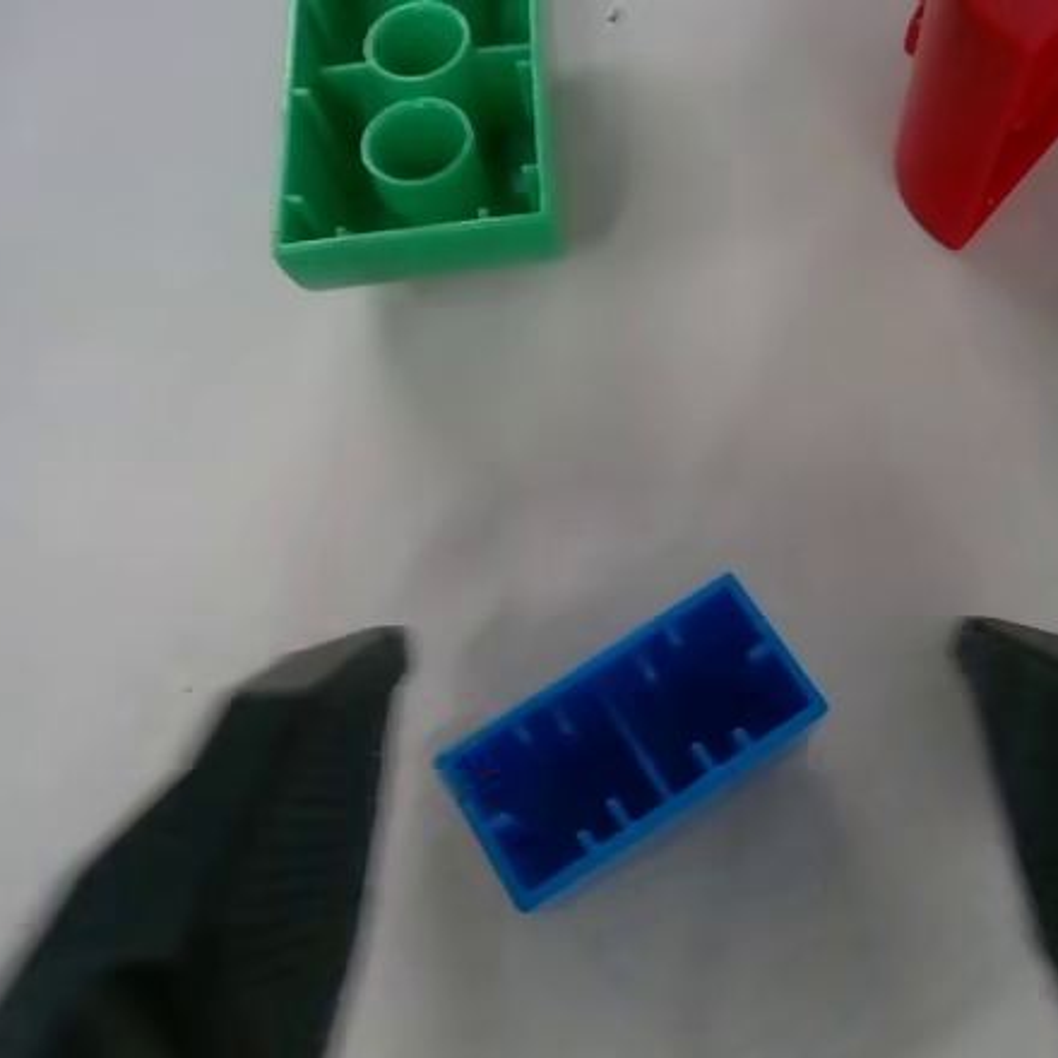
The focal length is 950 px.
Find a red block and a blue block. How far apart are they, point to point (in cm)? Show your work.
Red block: pixel (1008, 70), depth ≈ 9.6 cm
Blue block: pixel (693, 698), depth ≈ 10.1 cm
Gap in the image plane ≈ 7.2 cm
Depth gap = 10.1 - 9.6 = 0.5 cm
Straight-line distance = √(gap in the image plane² + depth gap²) = √(7.2² + 0.5²) = 7.2 cm
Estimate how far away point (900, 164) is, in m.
0.123
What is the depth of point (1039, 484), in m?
0.116
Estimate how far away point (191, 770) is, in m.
0.068
